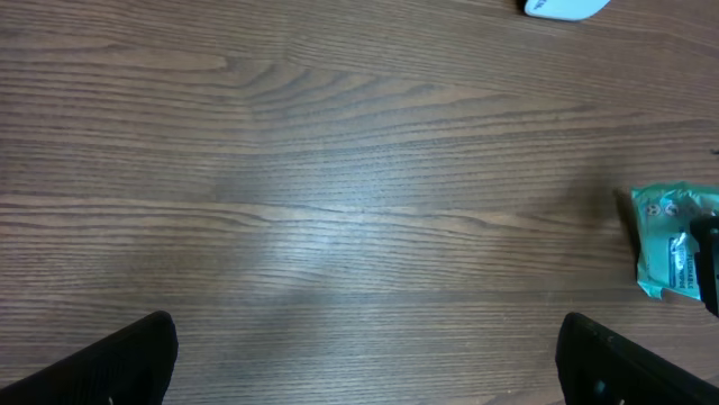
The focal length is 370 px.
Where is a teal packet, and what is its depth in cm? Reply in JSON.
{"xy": [670, 204], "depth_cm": 31.6}
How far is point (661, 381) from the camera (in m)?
0.06
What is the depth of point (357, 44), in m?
0.33
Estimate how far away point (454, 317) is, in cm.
32.0
